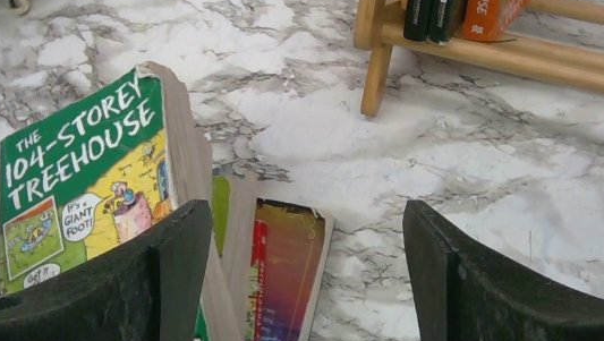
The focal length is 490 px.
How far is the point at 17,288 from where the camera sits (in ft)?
0.948

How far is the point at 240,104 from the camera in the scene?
0.460 metres

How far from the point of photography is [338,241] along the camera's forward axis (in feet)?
1.308

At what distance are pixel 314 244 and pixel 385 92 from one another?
15.6 cm

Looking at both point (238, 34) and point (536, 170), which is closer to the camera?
point (536, 170)

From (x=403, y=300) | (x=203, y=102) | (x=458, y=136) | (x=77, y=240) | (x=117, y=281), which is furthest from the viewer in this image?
(x=203, y=102)

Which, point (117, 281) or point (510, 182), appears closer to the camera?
point (117, 281)

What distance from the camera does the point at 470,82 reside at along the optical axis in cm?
42.2

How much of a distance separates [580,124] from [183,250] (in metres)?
0.377

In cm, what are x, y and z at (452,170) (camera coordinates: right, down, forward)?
(12.4, 0.0, 39.9)

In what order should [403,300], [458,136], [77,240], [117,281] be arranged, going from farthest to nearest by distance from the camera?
1. [458,136]
2. [403,300]
3. [77,240]
4. [117,281]

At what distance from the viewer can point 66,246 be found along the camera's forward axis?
0.944ft

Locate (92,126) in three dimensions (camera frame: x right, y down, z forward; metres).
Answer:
(-0.131, -0.028, 0.312)

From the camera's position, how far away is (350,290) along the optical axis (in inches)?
15.11

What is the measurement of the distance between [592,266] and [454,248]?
0.317 m

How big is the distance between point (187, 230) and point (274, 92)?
0.343 metres

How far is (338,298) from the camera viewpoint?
0.384m

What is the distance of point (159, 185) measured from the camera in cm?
27.8

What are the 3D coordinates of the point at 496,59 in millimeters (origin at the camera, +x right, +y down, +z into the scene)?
(134, -76, 326)

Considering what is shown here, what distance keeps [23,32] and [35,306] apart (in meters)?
0.566

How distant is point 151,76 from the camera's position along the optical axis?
300mm

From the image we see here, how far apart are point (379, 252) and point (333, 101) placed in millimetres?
141
